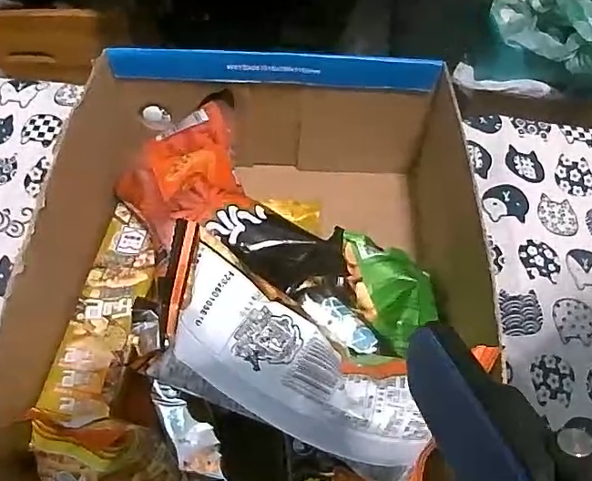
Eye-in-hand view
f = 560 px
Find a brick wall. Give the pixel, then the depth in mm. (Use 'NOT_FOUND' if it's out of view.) NOT_FOUND
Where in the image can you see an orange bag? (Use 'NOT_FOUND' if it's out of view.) x=187, y=165
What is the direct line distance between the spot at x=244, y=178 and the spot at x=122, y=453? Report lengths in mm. 255 mm
